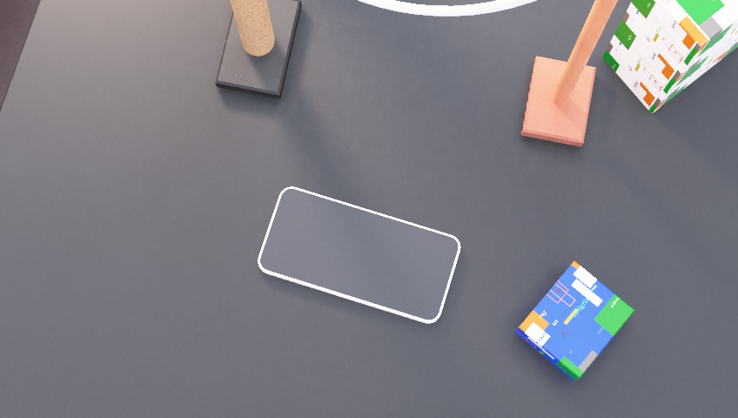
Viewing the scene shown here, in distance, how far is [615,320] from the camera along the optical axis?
101.2 cm

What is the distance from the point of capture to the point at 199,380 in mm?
1030

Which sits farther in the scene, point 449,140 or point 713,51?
point 449,140

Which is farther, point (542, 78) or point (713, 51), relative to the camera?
point (542, 78)

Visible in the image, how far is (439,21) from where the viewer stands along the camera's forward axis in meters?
1.099

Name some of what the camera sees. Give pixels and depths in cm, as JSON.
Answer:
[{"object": "phone", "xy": [359, 254], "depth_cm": 104.5}]

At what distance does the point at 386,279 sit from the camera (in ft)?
3.413

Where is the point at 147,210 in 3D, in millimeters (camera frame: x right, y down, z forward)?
(-185, 1, 1062)

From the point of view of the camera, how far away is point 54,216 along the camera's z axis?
1.061 metres

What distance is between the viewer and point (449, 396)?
1.027 metres

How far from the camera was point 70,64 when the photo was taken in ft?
3.579

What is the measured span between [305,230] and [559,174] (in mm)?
218

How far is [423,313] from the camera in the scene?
1.034 m

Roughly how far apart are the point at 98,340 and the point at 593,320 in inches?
15.79

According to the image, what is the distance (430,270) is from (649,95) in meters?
0.234

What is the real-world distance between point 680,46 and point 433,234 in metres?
0.250

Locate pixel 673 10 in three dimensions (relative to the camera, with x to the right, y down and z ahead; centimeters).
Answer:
(22.2, -14.5, 92.6)
